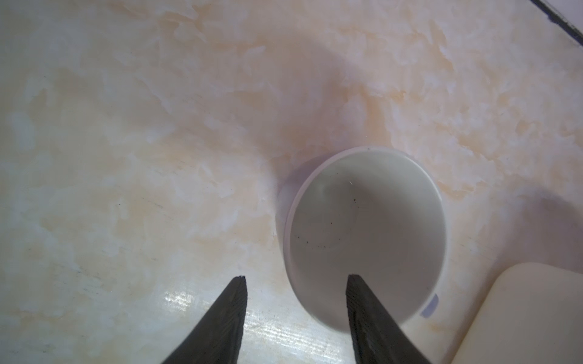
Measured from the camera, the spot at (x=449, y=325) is 209 mm away.
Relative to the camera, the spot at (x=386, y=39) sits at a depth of 190 mm.
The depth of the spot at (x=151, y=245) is 159 mm.
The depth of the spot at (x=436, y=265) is 108 mm.
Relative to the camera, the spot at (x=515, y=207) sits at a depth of 221 mm.
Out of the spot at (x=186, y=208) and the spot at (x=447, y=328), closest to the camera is the spot at (x=186, y=208).
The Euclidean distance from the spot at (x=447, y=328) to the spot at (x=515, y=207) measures 141 mm.
